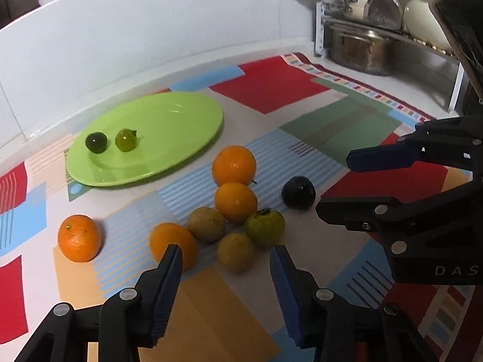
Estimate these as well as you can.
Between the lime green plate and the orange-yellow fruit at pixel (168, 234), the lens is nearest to the orange-yellow fruit.
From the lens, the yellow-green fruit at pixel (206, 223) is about 16.0 cm away.
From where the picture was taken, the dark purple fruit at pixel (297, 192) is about 17.4 cm away.
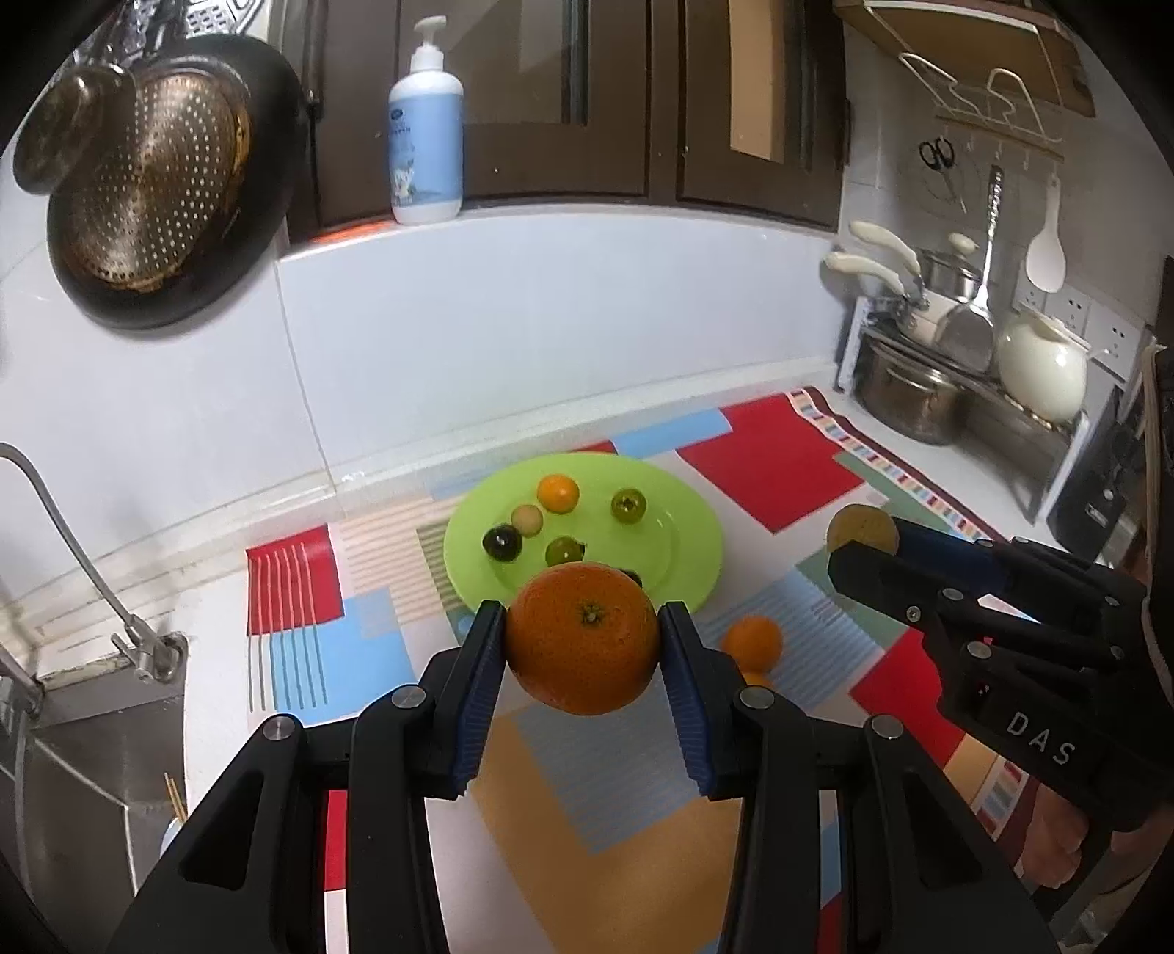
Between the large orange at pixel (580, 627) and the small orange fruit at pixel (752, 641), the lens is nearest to the large orange.
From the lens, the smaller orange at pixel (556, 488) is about 36.9 cm away.
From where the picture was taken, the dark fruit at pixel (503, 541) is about 32.3 cm away.
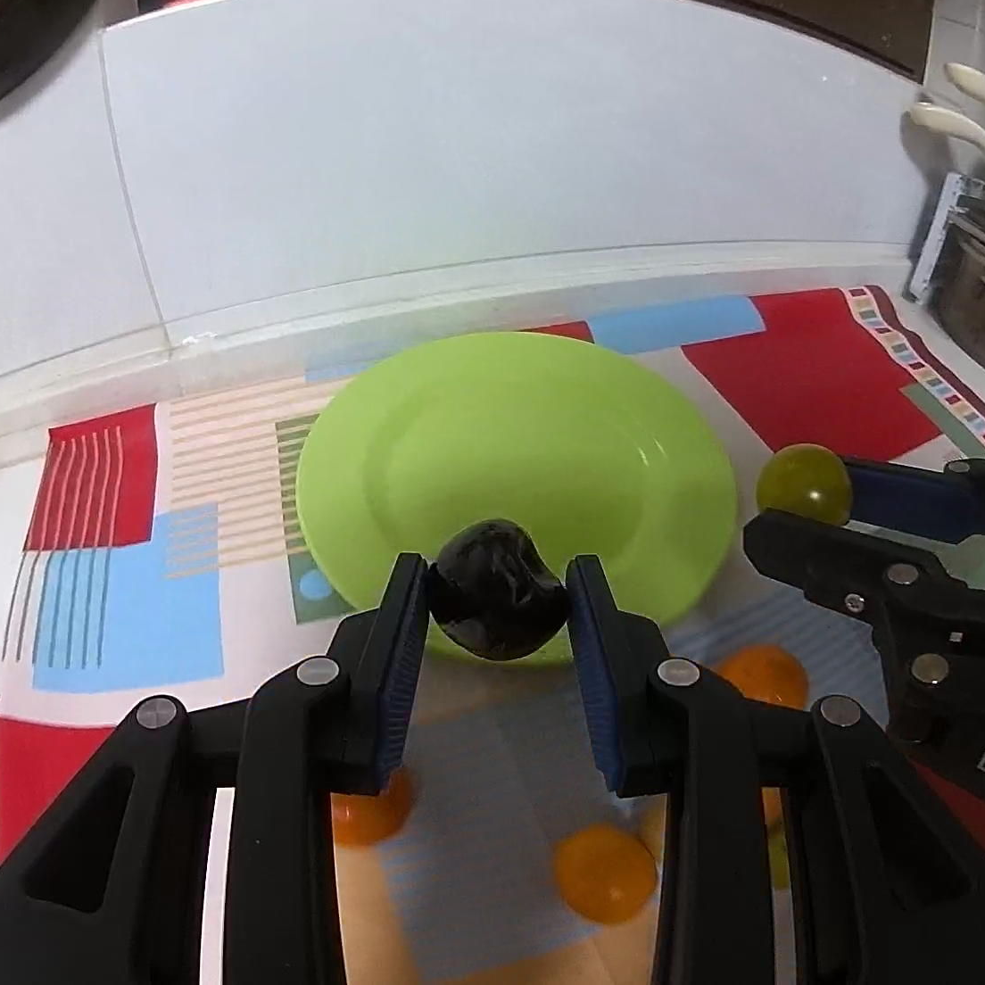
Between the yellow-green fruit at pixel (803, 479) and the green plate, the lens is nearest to the yellow-green fruit.
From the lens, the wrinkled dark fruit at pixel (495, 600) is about 10.5 cm away.
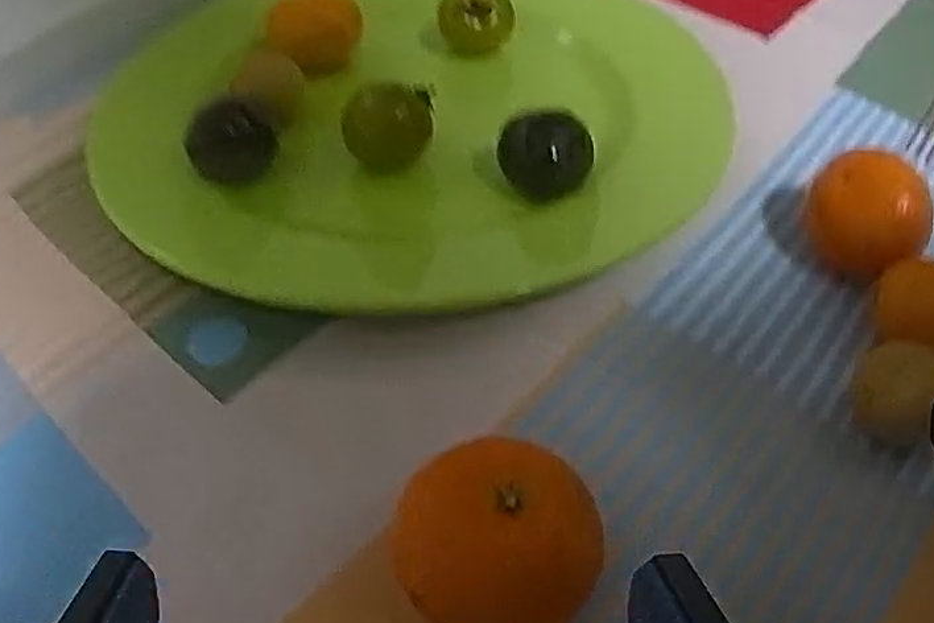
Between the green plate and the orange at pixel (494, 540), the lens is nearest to the orange.
